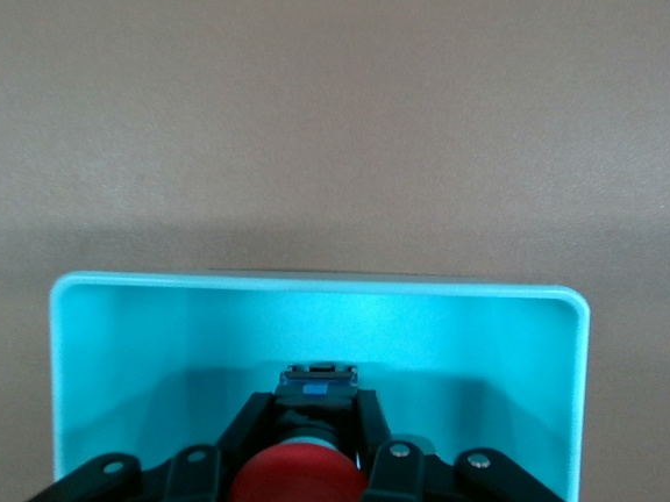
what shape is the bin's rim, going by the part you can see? rectangular with rounded corners
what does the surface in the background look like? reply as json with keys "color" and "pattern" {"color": "grayish brown", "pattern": "plain"}
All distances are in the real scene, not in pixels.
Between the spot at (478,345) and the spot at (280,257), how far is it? 9.0 cm
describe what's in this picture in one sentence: a black gripper reaches over a bright turquoise bin on a plain brownish surface, with a rounded red object between its jaws.
